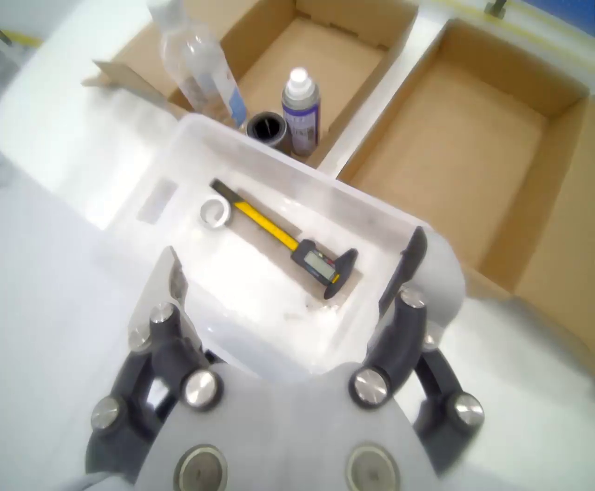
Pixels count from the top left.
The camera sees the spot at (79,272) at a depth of 13.2 in.
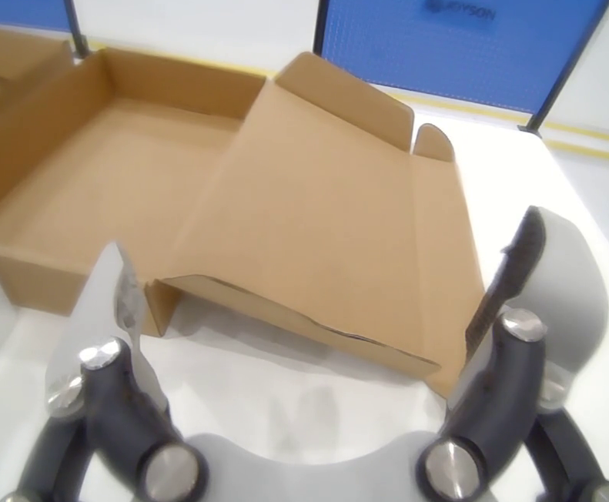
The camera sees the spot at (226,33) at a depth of 85.5 in.
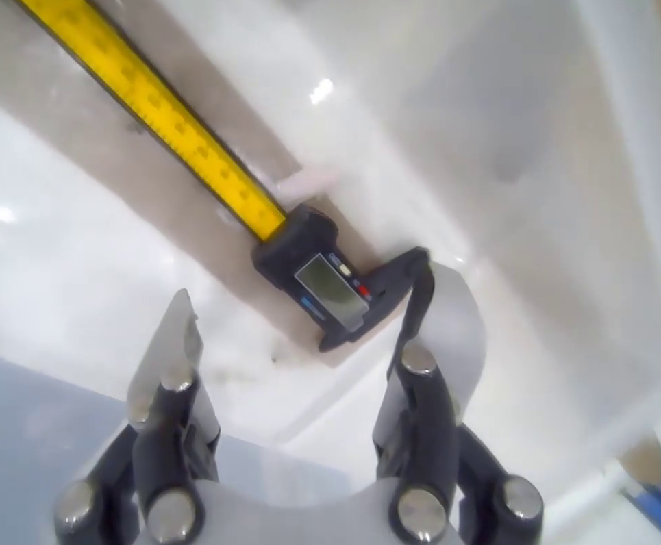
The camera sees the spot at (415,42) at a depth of 5.0 in.
